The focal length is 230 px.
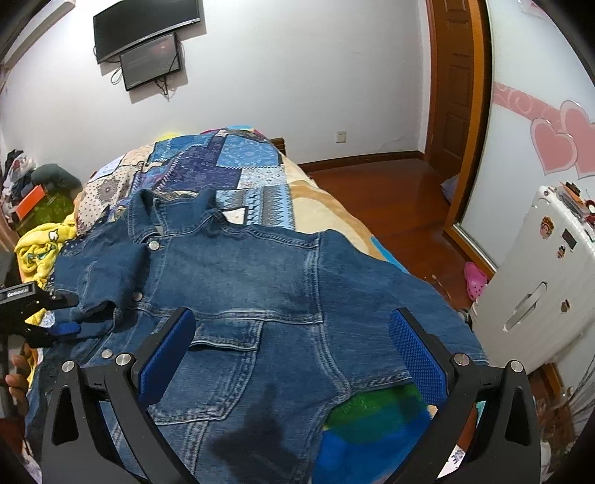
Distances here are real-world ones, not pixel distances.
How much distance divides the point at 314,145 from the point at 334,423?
5.659 feet

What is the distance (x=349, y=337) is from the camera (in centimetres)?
21.0

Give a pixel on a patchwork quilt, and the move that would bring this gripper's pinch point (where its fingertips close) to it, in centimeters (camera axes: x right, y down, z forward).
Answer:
(231, 164), offset (-17.8, -28.2, 51.4)

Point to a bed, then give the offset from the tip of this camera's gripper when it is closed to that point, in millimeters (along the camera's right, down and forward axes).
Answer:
[327,209], offset (64, -102, 268)

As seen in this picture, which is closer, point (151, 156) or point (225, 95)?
point (151, 156)

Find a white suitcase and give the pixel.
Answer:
(535, 268)

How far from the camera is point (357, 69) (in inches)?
48.93

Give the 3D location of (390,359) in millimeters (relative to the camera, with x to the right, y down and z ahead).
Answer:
(96, 108, 186)

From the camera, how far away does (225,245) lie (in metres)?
0.333

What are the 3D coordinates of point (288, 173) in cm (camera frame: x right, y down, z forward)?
(-0.4, -20.4, 62.5)

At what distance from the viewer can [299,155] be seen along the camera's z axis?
5.388 ft

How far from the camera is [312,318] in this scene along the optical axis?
23.1cm

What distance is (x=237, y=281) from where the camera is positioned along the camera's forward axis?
0.279m

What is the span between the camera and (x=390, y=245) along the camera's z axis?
1.076m

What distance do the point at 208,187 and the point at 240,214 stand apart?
78mm

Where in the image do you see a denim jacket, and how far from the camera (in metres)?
(238, 283), 0.276 metres

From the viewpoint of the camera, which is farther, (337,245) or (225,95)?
(225,95)

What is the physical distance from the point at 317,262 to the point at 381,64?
1815 mm

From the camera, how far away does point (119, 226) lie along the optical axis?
0.331 meters

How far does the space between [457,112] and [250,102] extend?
1528 millimetres
